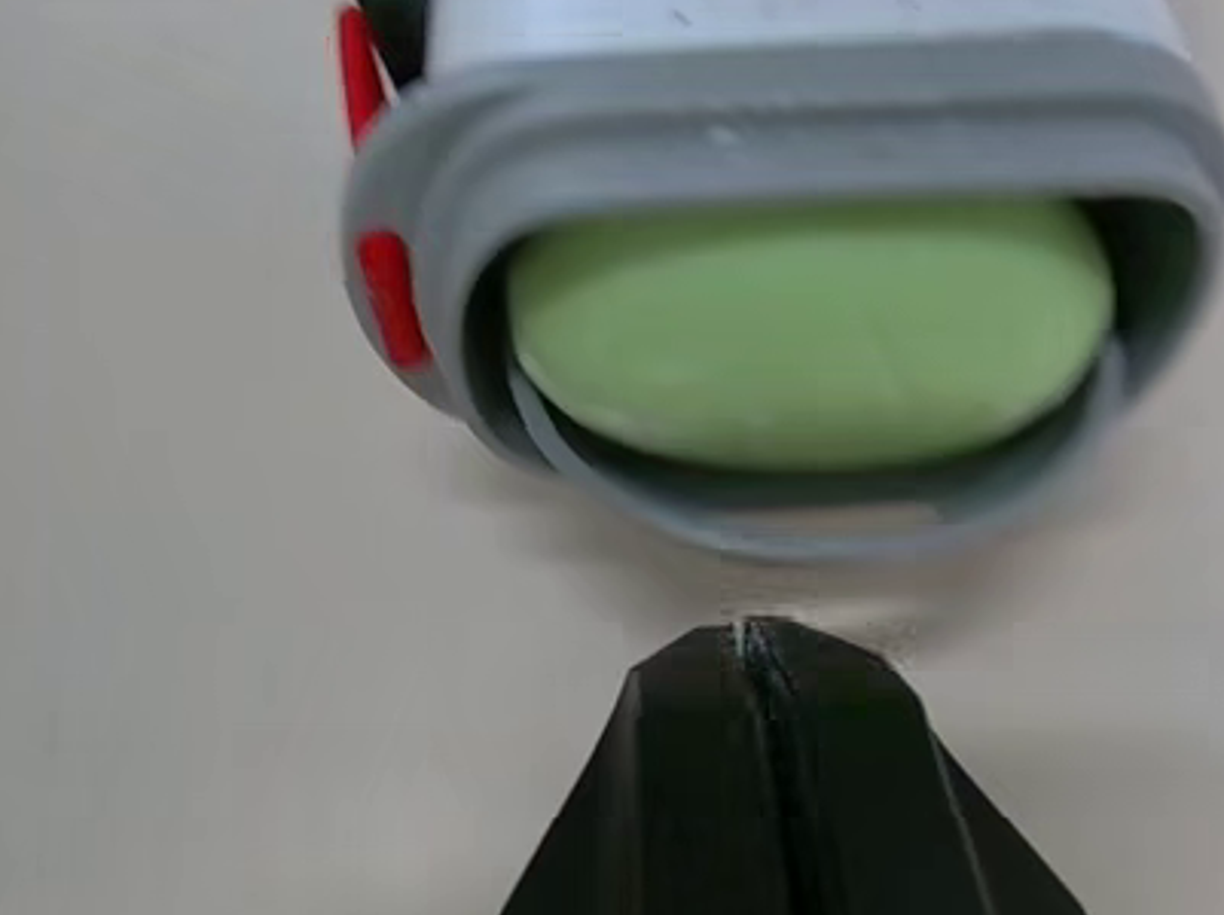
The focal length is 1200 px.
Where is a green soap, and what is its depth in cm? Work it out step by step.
Position in the image: (828, 337)
Edge pixels: (516, 349), (1107, 326)
Size in the image = sqrt((1107 - 516)^2 + (349 - 326)^2) = 591 px
Actual size ≈ 4.9 cm
Depth = focal length * actual size / size in the image = 1200 * 4.9 / 591 = 9.9 cm
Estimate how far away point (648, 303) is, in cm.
9.4
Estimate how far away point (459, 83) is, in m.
0.092
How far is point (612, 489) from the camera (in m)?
0.106
